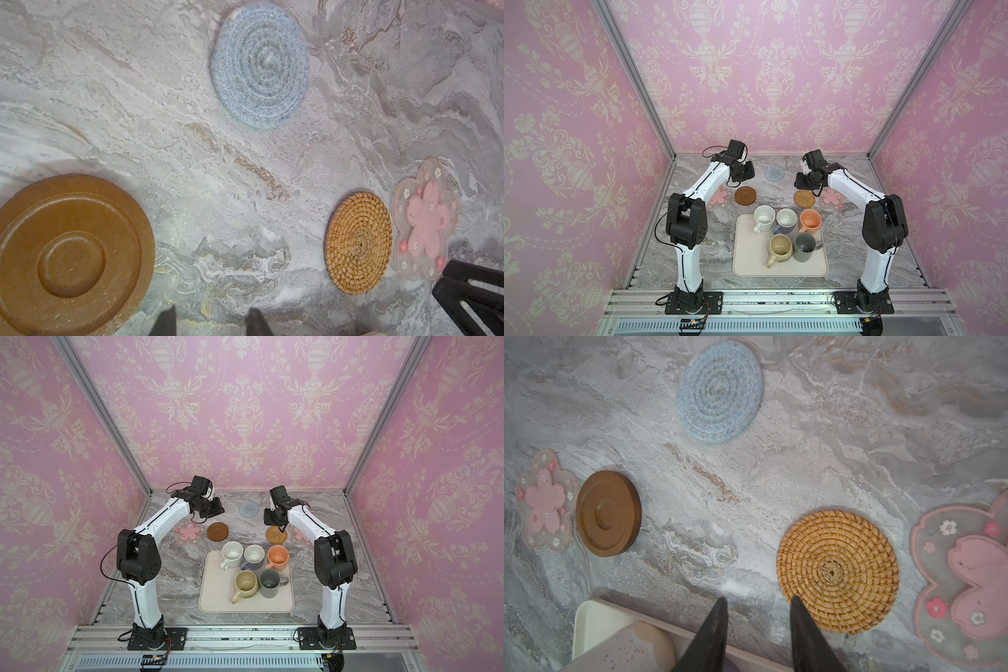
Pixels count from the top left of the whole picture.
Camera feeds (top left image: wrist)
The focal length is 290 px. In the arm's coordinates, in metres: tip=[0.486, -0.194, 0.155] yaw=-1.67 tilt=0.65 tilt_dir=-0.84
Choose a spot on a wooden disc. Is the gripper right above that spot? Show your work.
Wooden disc: at (61, 262)
Spot straight below the gripper: (125, 232)
Gap right in the picture ~ -0.041 m
Gap up in the picture ~ -0.015 m
Picture right, in the arm's axes = (cos(yaw), sin(yaw)) = (cos(-1.67), sin(-1.67)) = (-0.099, -0.995)
Picture up, in the arm's axes = (-sin(yaw), cos(yaw)) = (0.995, -0.099)
Move = gap right * picture right + gap up * picture up = -0.041 * (-0.099, -0.995) + (-0.015) * (0.995, -0.099) = (-0.011, 0.042) m
New position = tip + move = (0.486, -0.194) + (-0.011, 0.042) = (0.475, -0.152) m
Length of the move = sqrt((-0.011)**2 + 0.042**2) = 0.043 m
Lined up (within 0.02 m)? 0.043 >= 0.02, so no
